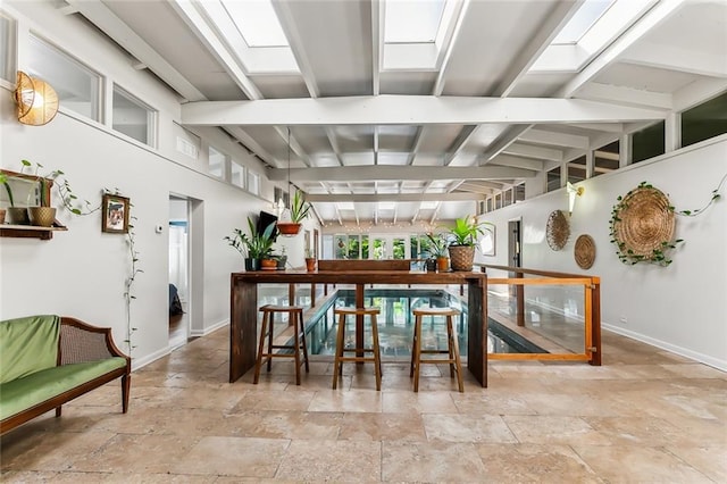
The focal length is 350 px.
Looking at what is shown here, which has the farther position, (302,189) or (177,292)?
(302,189)

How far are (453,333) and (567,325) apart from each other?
3.40 m

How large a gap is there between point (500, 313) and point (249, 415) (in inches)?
204

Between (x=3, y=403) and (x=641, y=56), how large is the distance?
525cm

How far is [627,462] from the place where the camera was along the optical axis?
78.4 inches

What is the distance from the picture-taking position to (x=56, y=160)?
8.69ft

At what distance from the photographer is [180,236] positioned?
8102mm

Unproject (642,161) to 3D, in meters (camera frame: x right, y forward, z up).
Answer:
(3.57, 4.51, 1.02)

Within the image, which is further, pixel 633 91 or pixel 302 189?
pixel 302 189

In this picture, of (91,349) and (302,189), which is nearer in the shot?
(91,349)

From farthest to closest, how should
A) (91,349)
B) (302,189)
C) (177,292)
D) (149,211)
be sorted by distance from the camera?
(302,189) > (177,292) > (149,211) > (91,349)

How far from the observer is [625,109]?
4129 mm

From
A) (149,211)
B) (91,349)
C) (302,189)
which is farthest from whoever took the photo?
(302,189)

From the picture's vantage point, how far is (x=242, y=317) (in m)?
3.40

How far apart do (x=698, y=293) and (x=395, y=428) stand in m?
3.72

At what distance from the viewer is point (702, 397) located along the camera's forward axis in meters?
2.87

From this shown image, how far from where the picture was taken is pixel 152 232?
379cm

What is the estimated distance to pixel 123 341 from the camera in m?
3.39

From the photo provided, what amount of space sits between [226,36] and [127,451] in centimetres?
322

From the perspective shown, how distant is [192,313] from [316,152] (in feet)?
12.1

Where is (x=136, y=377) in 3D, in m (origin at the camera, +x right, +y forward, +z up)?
(-2.11, 3.28, -1.26)

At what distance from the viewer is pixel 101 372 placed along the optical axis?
7.79 feet

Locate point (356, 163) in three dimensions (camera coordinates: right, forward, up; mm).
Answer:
(-164, 7840, 1755)
